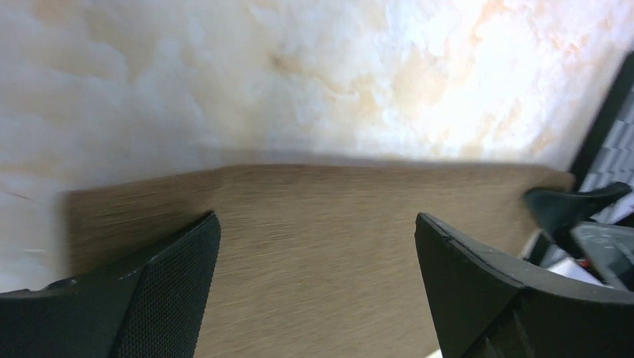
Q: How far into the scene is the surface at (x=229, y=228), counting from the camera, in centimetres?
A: The camera is 15.9 cm from the surface at (x=229, y=228).
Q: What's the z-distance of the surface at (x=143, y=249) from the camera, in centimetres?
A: Approximately 10.1 cm.
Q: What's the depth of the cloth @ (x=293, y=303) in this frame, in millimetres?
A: The cloth @ (x=293, y=303) sits about 209 mm away.
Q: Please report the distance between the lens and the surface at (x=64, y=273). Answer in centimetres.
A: Around 12.5 cm.
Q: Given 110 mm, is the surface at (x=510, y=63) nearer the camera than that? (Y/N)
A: N
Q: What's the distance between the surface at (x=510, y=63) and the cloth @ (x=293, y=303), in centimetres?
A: ~23.5 cm
